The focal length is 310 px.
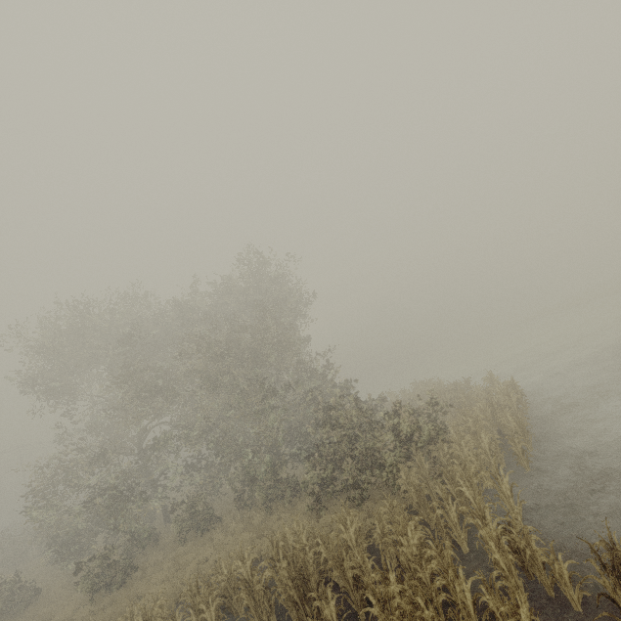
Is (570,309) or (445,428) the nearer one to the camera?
(445,428)

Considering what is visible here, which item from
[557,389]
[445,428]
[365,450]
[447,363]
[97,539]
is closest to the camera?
[365,450]

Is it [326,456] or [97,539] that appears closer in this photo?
[326,456]

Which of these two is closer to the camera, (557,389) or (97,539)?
(557,389)

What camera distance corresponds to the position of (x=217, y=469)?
21.9 meters

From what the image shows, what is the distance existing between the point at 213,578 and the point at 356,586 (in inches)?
197

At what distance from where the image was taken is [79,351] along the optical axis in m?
19.9

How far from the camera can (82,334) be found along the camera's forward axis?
2053 centimetres

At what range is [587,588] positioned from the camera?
671 cm

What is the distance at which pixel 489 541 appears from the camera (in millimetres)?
7721

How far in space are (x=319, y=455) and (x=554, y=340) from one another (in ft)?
101

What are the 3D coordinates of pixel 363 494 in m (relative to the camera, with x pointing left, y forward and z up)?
(-2.30, 13.72, -8.09)

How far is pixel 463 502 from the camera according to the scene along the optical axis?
9779mm

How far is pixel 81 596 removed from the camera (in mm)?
16689

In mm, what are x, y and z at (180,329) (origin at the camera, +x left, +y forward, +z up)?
(9595, 22996, -1398)

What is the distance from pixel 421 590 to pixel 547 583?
2.97 metres

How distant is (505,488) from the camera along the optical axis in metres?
9.34

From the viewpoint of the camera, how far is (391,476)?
12886mm

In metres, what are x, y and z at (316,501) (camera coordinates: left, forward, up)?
(-0.24, 14.02, -8.58)

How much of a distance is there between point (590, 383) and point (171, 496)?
34.3m

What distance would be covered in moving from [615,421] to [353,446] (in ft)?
35.4

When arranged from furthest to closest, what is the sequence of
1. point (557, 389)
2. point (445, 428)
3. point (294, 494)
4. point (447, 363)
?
point (447, 363)
point (557, 389)
point (294, 494)
point (445, 428)
